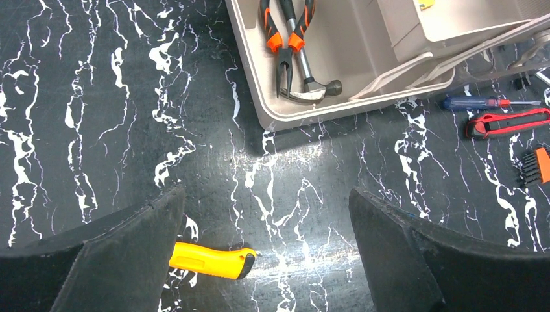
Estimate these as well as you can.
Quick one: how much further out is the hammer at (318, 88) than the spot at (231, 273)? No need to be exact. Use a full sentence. The distance from the camera to the hammer at (318, 88) exceeds that to the spot at (231, 273) by 53 millimetres.
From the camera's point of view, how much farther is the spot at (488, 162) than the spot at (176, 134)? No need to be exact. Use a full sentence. The difference in camera distance, the spot at (488, 162) minus the spot at (176, 134), is 67 millimetres.
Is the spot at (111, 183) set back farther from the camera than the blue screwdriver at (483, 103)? No
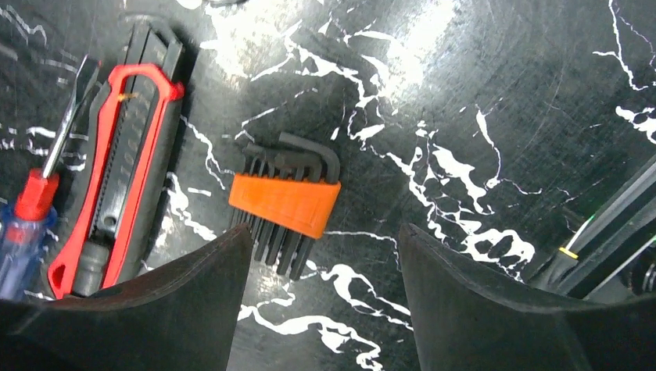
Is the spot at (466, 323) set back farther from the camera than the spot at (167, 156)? No
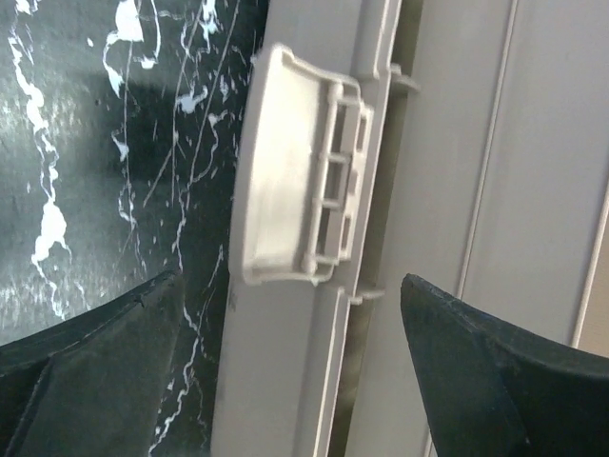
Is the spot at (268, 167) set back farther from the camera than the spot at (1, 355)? Yes
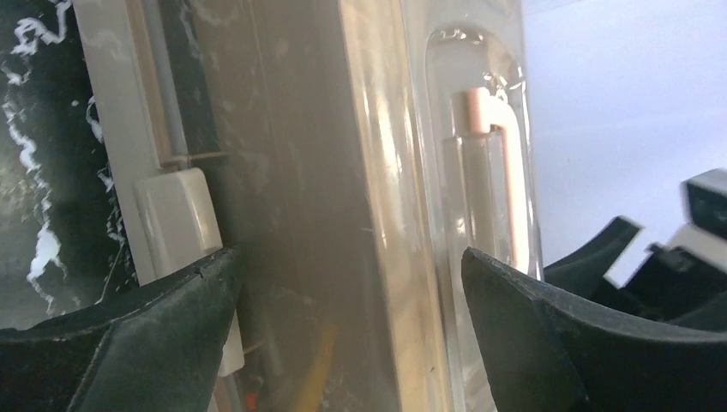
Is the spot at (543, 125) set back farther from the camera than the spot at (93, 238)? Yes
